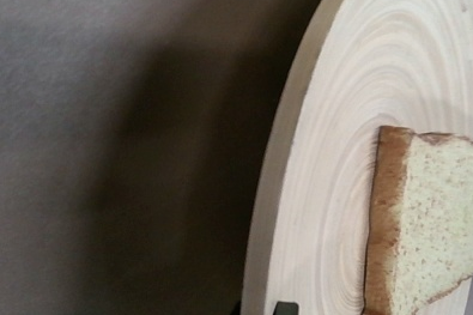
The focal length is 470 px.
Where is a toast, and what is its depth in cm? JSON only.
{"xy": [431, 226], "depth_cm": 28.0}
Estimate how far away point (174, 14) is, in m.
0.154
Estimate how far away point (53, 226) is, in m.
0.133
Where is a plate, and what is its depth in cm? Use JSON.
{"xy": [383, 117], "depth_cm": 24.4}
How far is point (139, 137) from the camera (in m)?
0.151
